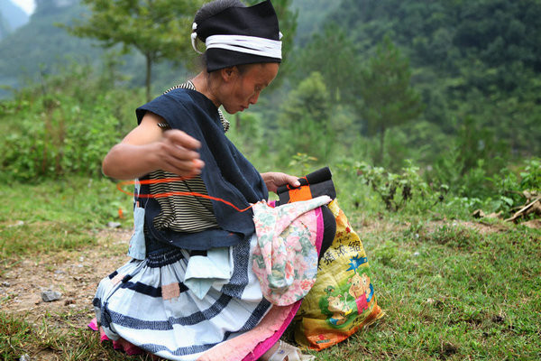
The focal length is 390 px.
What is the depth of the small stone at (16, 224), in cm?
340.0
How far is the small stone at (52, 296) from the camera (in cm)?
210.2
